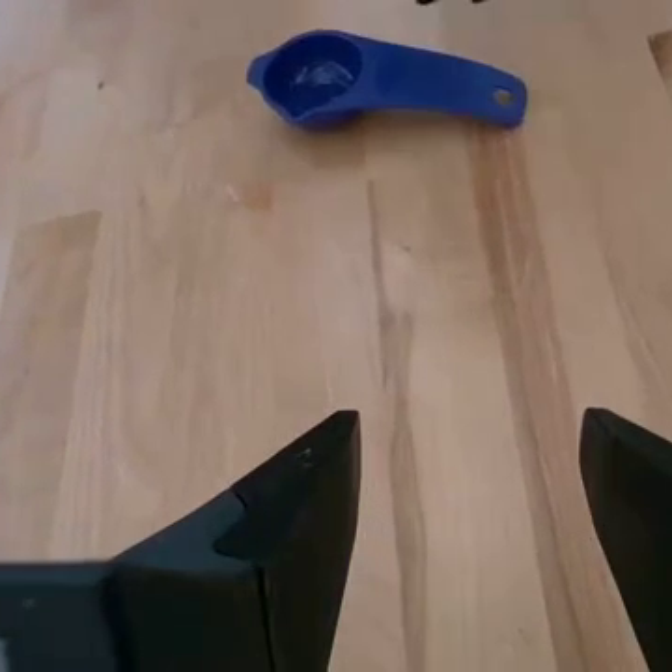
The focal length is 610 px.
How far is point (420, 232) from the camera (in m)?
0.261
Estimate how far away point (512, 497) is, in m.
0.208
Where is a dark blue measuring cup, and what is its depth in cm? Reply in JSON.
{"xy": [331, 75], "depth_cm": 28.7}
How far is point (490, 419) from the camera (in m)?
0.221
